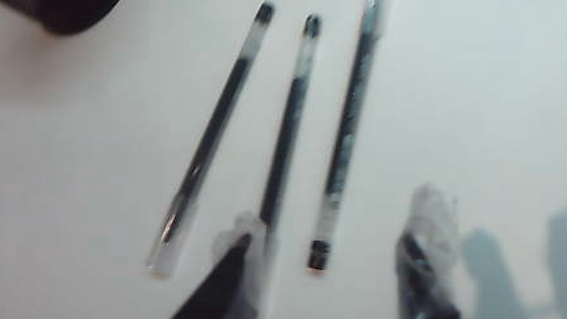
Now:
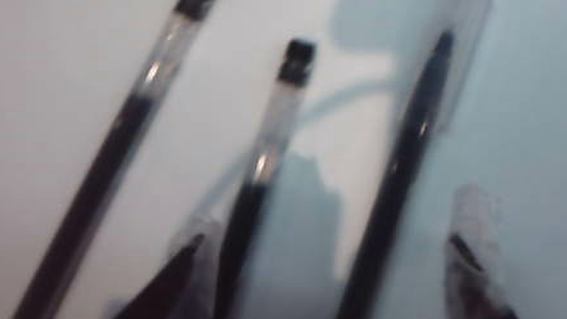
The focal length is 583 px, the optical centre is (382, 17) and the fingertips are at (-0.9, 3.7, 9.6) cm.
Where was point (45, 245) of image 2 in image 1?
[196, 146]
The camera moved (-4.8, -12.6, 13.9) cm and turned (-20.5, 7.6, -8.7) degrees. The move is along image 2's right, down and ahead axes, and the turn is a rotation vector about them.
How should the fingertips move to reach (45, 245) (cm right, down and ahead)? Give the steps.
In image 1: (196, 146)
Lens distortion: small
Without the rotation = (196, 146) rotated by (20.5, -7.6, 8.7) degrees = (105, -101)
Parallax in y = -101 - 245 = -346 px
Pixels from centre = -101 - 17 = -118 px
Depth = (focal length * move down - pixels from centre * move ahead) / parallax = (583 * (-12.6) - (-118) * 13.9) / (-346) = (-7345.8 - (-1640.2)) / (-346) = -5705.6 / (-346) = 16.5 cm
Right of the camera = (x - centre x) * depth / focal length = (45 - 382) * 16.5 / 583 = -9.5 cm
Down from the camera = (y - centre y) * depth / focal length = (245 - 17) * 16.5 / 583 = 6.5 cm
From the fingertips = (right, down, depth) - fingertips = (-9.5, 6.5, 16.5) - (-0.9, 3.7, 9.6) = (-8.6, 2.8, 6.9) cm
Between the fingers? no
